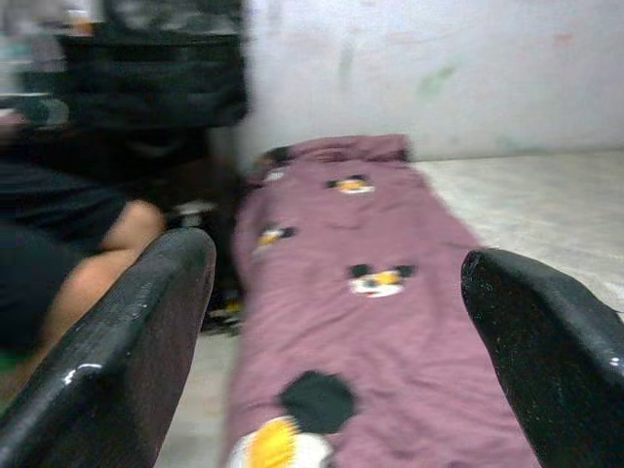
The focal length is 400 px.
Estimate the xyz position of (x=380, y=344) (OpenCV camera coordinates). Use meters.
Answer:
(0.096, 0.164, 0.578)

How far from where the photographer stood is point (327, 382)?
1.694 feet

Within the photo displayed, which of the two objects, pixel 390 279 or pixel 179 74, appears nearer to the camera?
pixel 390 279

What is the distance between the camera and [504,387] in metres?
0.084

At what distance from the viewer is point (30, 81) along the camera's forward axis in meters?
1.073

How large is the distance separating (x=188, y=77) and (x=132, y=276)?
0.946m

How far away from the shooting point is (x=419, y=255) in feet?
2.590

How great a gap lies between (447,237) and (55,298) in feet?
2.381

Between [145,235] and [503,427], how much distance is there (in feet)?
2.512

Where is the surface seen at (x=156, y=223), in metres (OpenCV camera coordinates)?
(-0.363, -0.021, 0.906)

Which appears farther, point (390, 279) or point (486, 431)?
point (390, 279)

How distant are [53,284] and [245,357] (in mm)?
301

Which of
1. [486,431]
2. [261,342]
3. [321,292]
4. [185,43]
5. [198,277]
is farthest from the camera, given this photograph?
[185,43]

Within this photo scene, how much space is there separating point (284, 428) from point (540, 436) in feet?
1.485

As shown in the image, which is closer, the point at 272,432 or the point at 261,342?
the point at 272,432

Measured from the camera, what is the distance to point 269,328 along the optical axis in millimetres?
638

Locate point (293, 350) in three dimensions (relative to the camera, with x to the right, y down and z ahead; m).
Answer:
(-0.031, 0.174, 0.584)

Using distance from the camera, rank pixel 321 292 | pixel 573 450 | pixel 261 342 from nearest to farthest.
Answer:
pixel 573 450
pixel 261 342
pixel 321 292

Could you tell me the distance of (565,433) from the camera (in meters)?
0.065

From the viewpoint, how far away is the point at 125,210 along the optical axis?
0.864 metres

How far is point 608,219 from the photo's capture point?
947 millimetres

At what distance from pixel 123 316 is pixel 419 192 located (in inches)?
42.20

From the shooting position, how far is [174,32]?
46.54 inches
